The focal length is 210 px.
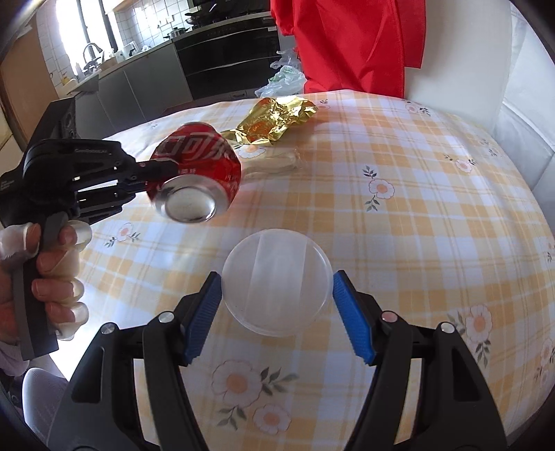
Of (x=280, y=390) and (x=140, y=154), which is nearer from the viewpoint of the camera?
(x=280, y=390)

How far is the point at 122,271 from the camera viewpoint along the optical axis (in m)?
0.191

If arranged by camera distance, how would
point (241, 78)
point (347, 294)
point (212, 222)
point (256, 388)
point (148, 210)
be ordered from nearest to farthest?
point (347, 294) → point (256, 388) → point (212, 222) → point (148, 210) → point (241, 78)

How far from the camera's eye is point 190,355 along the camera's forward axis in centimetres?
6.5

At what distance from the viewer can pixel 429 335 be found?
64mm

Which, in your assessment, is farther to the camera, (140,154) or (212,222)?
(140,154)

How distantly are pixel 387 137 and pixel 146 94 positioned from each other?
2039mm

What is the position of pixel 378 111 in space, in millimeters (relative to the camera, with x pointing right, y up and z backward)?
(182, 200, -318)

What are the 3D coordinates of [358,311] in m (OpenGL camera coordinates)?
(0.035, -0.038, -0.082)

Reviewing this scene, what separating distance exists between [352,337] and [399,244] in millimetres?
122

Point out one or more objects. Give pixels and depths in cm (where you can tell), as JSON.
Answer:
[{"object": "can", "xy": [201, 163], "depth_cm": 16.0}, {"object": "white chair", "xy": [468, 69]}, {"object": "red cloth", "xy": [347, 45], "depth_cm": 28.0}, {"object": "clear plastic cup", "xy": [276, 274]}, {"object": "clear plastic scrap", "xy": [278, 161]}, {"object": "crumpled gold foil wrapper", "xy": [274, 118], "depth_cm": 30.4}]

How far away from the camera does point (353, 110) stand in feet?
1.076

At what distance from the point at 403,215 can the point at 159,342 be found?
0.712ft

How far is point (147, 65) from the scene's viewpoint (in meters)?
1.280

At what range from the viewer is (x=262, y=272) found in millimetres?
120

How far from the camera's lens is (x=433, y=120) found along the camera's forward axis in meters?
0.291

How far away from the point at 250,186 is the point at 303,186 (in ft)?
0.198

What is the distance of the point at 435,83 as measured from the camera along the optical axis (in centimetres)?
28.9
